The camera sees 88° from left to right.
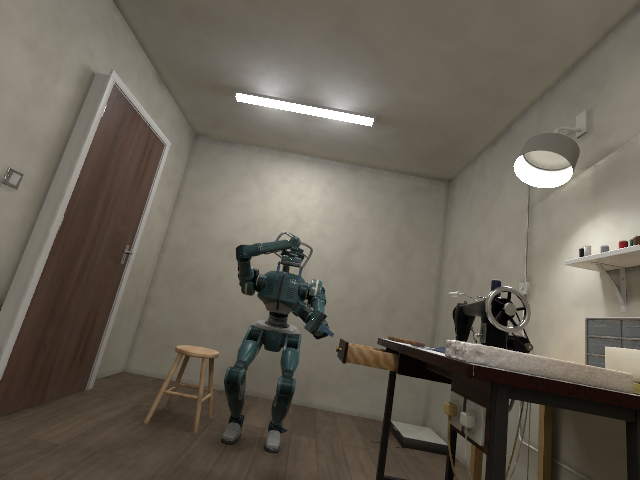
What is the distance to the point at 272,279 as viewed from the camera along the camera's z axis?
208.0cm

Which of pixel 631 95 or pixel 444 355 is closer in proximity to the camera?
pixel 444 355

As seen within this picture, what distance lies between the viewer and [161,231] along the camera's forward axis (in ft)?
10.916

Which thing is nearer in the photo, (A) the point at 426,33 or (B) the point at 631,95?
(B) the point at 631,95

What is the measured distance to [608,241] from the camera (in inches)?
59.28

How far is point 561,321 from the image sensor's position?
169.4 centimetres

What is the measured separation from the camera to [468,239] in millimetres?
2945

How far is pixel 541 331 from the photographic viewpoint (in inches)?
71.77

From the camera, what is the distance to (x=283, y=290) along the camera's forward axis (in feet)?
6.699

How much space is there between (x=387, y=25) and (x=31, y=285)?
2.436 meters

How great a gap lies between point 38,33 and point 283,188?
87.23 inches

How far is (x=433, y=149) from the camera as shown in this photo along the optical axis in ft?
10.127

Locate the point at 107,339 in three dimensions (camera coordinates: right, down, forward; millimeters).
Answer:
(-1625, 761, 2540)

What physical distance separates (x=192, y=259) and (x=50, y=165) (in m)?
1.621

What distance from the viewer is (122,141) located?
7.556 ft

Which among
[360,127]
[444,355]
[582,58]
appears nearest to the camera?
[444,355]

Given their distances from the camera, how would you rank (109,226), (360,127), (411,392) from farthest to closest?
(411,392) → (360,127) → (109,226)

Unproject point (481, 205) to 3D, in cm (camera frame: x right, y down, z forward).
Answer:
(137.0, -29.3, 281.9)

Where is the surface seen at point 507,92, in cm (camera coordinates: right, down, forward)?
(127.2, -100.0, 225.3)

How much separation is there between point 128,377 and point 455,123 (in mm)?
3525

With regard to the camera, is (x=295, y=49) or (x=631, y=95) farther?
(x=295, y=49)

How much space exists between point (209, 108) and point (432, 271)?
2712 millimetres

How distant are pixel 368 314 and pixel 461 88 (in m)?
2.114
